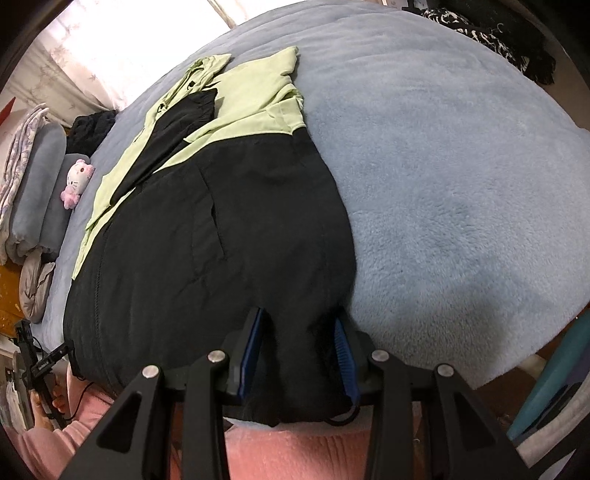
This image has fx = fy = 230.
[request] What is the distance between the camera and the surface at (384,146)? (Unit: mm)
[reply] 152
[request] What is the distance between the camera and the surface at (321,438)? (Unit: mm)
[reply] 109
[request] What is the distance between the camera and the surface at (405,330)? (Unit: mm)
[reply] 103
[request] What is the distance between the camera and the surface at (476,189)? (Unit: mm)
[reply] 108
[request] What is the distance between the camera and the surface at (258,386)? (Unit: mm)
[reply] 115
[request] What is the distance between the camera and the surface at (169,198)? (Unit: mm)
[reply] 206
